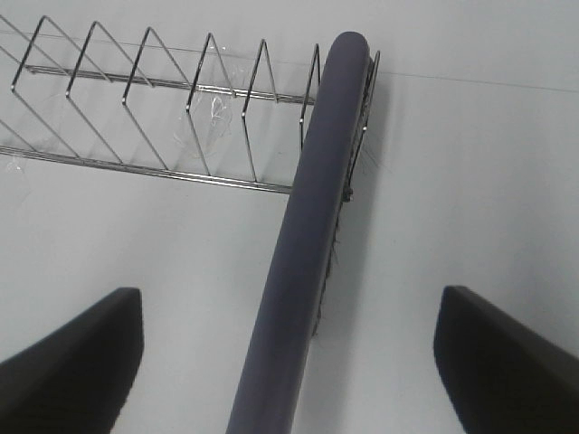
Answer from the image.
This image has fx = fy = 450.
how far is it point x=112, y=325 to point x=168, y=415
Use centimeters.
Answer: 26.1 centimeters
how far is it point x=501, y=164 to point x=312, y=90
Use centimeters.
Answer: 17.1 centimeters
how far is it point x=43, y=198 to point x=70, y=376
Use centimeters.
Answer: 34.0 centimeters
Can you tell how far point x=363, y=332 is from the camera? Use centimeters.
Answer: 33.7 centimeters
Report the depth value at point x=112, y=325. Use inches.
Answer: 3.9 inches
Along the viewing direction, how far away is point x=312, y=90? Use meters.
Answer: 0.405 meters
